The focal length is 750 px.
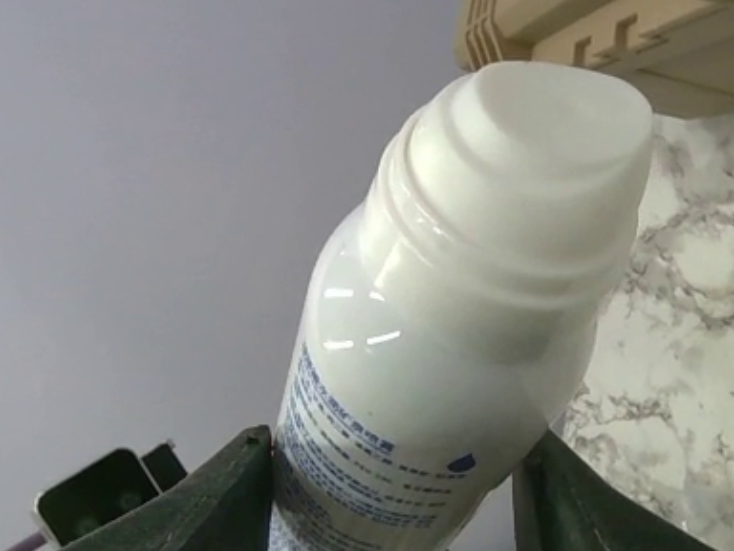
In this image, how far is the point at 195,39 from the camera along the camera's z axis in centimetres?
75.0

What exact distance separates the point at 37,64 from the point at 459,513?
713 mm

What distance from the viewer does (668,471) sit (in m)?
0.556

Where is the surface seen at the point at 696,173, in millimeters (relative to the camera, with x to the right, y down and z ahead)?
(269, -84, 600)

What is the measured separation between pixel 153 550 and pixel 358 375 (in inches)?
1.28

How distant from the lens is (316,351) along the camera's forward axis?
103 millimetres

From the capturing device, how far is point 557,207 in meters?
0.084

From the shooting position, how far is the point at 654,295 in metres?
0.629

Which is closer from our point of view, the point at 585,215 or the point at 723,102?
the point at 585,215

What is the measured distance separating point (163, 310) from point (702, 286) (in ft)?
1.590

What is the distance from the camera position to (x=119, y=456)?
0.304m

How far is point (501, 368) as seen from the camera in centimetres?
9.6

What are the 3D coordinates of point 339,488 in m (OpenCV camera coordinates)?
(-0.004, 0.033, 0.116)

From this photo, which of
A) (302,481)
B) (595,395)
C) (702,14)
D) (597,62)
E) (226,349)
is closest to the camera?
(302,481)

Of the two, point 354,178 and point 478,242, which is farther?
point 354,178

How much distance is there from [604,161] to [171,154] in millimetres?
696

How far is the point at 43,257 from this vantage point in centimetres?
71.2

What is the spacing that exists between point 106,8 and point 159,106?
97 mm

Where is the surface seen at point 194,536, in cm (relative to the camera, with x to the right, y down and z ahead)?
(-2.2, 3.4, 9.7)

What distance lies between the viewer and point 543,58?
1.525ft

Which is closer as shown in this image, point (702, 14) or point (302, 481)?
point (302, 481)

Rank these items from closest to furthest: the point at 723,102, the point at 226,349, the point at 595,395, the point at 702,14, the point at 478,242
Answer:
the point at 478,242, the point at 702,14, the point at 723,102, the point at 595,395, the point at 226,349
